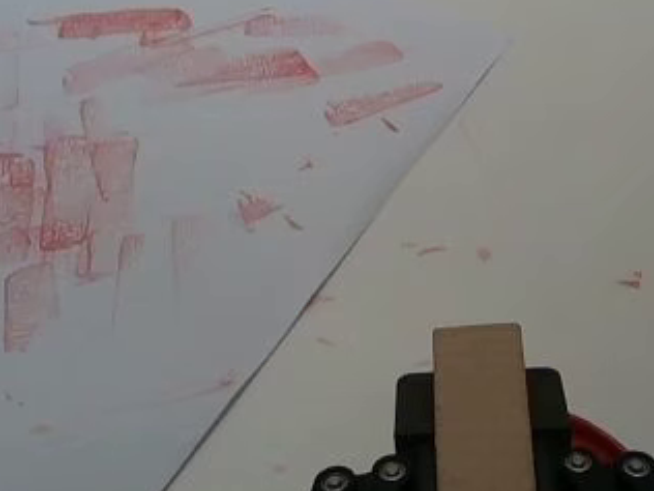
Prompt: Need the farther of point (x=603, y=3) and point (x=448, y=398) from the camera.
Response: Point (x=603, y=3) is more distant.

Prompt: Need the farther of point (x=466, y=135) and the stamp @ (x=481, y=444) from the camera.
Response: Point (x=466, y=135) is more distant.

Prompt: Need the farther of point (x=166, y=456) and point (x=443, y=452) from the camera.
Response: Point (x=166, y=456) is more distant.

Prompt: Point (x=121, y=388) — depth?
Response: It's roughly 21.1 cm from the lens.

